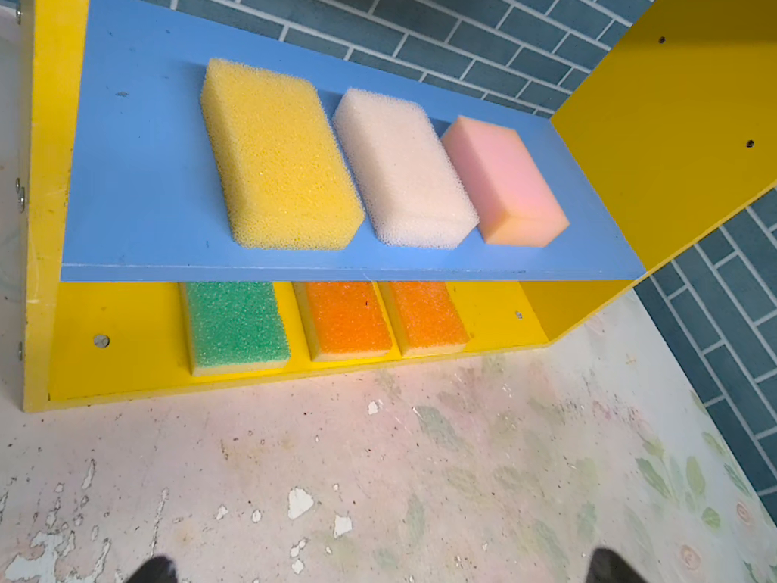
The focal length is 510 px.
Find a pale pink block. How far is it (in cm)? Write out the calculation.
Pixel: (520, 213)
Opposite edges: (461, 116), (536, 246)
Size in the image = √((536 - 461)² + (246 - 116)²) = 150 px
Actual size ≈ 11.3 cm
Distance from the camera = focal length · actual size / size in the image = 510 · 11.3 / 150 = 38.4 cm
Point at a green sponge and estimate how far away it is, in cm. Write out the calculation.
Pixel: (232, 315)
Opposite edges: (187, 330), (282, 320)
Size in the image = √((282 - 187)² + (330 - 320)²) = 96 px
Actual size ≈ 6.8 cm
Distance from the camera = focal length · actual size / size in the image = 510 · 6.8 / 96 = 36.1 cm
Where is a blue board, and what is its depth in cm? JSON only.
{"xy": [147, 201], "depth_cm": 25.4}
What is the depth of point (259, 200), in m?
0.256
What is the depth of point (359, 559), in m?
0.361
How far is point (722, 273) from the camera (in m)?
0.756
